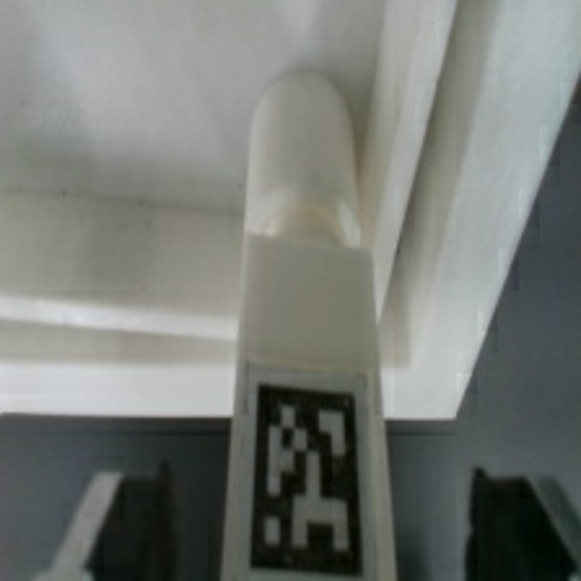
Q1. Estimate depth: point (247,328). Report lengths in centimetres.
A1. 8.0 cm

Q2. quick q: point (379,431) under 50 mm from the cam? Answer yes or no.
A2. No

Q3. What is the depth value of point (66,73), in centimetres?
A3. 11.9 cm

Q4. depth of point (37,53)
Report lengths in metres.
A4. 0.116 m

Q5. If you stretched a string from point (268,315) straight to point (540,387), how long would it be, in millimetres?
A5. 172 mm

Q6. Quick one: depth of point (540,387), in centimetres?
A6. 20.0 cm

